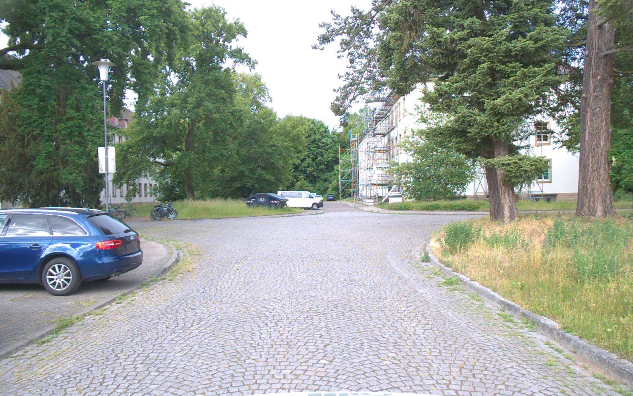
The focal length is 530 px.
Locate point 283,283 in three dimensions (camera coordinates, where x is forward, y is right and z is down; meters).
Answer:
(9.89, -0.70, 1.58)

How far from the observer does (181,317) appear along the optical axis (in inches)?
281

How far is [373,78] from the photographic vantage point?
1976 cm

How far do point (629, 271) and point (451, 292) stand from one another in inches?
104

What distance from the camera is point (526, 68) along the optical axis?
16.8 m

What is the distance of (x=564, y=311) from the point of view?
20.5ft

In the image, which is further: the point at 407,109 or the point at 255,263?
the point at 407,109

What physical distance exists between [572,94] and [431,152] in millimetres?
25917

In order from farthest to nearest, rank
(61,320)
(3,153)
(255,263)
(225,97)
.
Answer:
(225,97), (3,153), (255,263), (61,320)

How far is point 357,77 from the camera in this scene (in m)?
21.1

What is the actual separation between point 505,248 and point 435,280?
1.75 metres

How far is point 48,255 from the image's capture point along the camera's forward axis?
925 centimetres

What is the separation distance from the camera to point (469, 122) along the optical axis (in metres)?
16.4

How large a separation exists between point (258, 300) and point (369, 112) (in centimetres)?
5822

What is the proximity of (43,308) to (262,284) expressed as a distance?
12.0 feet

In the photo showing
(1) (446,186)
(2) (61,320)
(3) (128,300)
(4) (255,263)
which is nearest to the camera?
(2) (61,320)

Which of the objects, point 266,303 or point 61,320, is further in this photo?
point 266,303

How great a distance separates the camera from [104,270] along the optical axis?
929cm

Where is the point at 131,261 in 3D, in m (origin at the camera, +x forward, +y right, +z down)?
(9.83, -3.51, 1.18)

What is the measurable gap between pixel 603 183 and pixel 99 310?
14.6m

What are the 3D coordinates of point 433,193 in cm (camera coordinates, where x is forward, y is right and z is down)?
(4532, 952, -11)

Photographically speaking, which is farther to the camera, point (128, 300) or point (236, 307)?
point (128, 300)

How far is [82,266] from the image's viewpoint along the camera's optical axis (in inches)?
362
